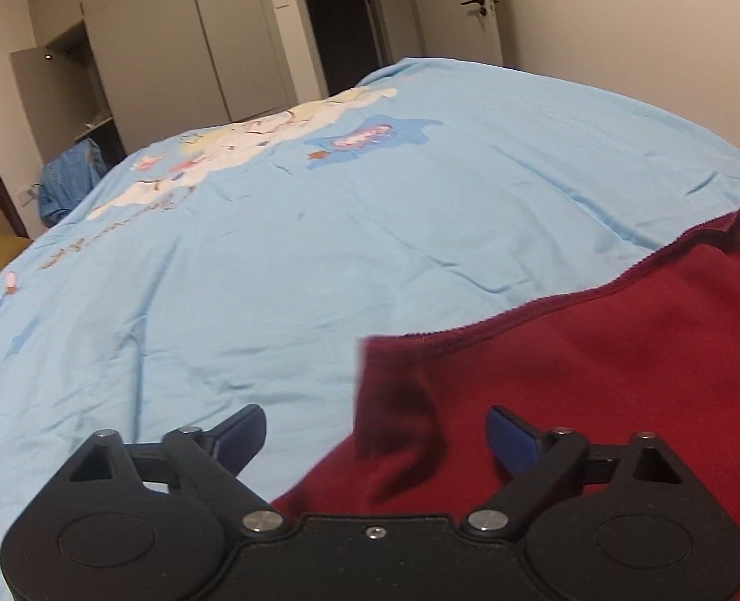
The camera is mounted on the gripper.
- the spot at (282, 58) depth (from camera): 229.7cm
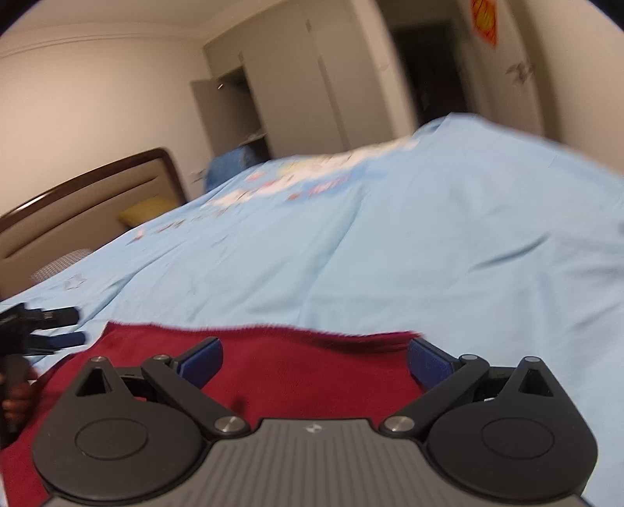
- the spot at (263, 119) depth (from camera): 288.1cm
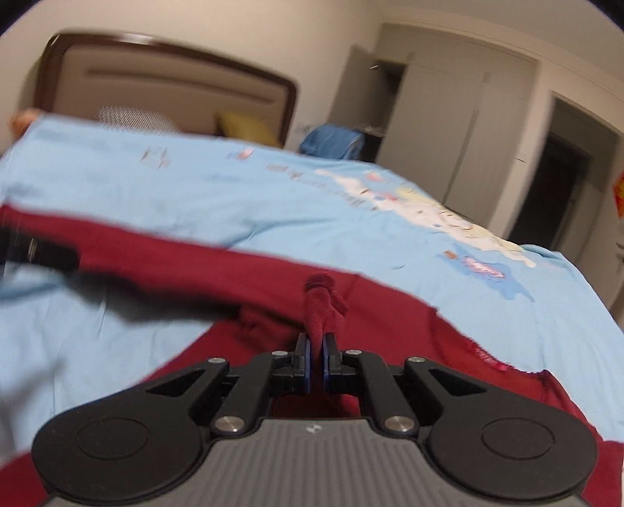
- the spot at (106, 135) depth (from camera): 51.1cm
